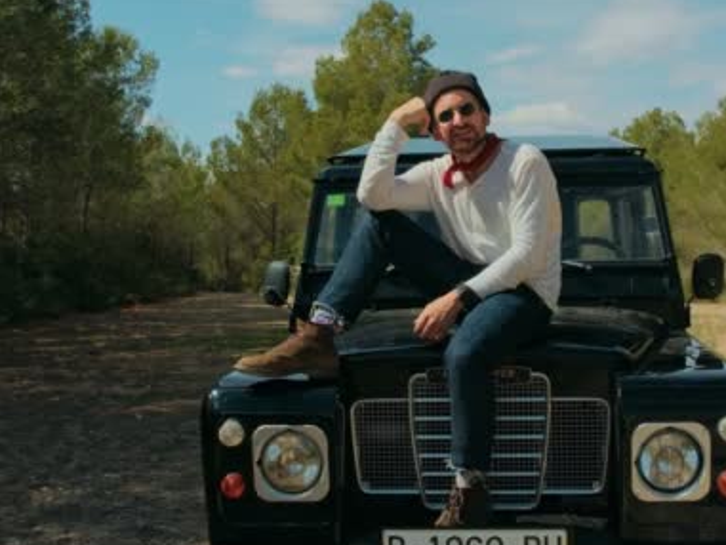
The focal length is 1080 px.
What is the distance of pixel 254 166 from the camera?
184ft

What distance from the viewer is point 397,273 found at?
196 inches

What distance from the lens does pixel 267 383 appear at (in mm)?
3678

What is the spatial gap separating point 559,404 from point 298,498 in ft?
2.99

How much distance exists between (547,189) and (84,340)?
60.1ft

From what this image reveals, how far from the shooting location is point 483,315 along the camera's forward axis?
360 cm

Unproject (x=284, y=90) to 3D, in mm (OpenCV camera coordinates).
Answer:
(-3993, -9316, 55484)

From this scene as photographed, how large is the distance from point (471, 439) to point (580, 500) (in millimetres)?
481

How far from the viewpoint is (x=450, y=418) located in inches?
142

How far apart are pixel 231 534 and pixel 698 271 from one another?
2867 mm

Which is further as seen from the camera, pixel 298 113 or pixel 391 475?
pixel 298 113

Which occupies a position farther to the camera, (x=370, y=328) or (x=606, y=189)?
(x=606, y=189)

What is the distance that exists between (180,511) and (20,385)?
25.2 ft

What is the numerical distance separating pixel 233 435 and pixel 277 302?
5.53ft

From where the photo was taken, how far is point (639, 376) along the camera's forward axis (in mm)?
3546

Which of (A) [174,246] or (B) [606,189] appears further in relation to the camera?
(A) [174,246]

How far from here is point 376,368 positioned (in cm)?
364

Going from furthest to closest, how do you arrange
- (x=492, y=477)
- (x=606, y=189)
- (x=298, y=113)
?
(x=298, y=113), (x=606, y=189), (x=492, y=477)

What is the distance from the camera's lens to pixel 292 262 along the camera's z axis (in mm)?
5810

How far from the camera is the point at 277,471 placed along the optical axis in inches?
140

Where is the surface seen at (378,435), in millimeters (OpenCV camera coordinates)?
(52, 549, 3668)

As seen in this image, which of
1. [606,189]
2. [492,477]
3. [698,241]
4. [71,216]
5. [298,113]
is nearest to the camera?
[492,477]

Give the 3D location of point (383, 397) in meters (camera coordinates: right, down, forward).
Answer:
(0.07, 0.42, 3.64)
